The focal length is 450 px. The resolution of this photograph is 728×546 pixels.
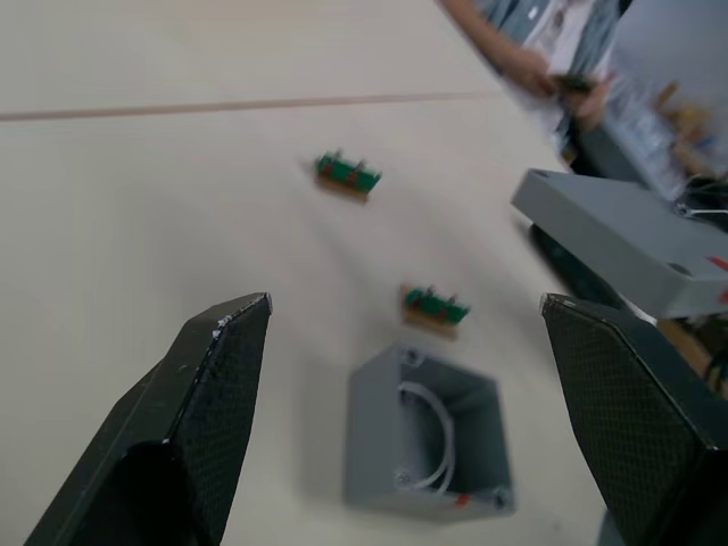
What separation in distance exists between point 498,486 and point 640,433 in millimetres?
181

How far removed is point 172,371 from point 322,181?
0.273 meters

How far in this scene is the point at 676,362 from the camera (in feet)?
0.220

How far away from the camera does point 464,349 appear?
32.0cm

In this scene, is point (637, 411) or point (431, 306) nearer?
point (637, 411)

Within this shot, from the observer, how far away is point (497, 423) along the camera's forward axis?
23.7 cm

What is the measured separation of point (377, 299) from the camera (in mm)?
296

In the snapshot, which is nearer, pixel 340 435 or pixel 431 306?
pixel 340 435

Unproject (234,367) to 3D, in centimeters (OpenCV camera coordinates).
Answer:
(-2.3, 1.7, 7.7)

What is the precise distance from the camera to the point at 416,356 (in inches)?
9.08

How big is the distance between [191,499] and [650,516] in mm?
66

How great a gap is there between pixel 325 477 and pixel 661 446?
0.176 m

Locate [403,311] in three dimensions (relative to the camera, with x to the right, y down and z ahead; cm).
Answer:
(2.5, 2.7, 30.4)

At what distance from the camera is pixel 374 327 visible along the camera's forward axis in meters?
0.282

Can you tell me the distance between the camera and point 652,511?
6.3 centimetres

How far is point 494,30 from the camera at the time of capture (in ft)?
3.245

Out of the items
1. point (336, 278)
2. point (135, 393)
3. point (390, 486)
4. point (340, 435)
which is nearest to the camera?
point (135, 393)

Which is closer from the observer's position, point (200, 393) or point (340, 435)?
point (200, 393)

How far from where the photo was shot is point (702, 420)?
0.058 m

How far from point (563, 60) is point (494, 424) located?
1107 millimetres

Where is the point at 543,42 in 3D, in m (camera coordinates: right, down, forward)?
(0.408, -0.525, 1.019)

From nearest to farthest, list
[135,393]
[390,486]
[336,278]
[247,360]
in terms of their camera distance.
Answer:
[135,393], [247,360], [390,486], [336,278]

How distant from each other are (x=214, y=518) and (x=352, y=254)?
243 millimetres
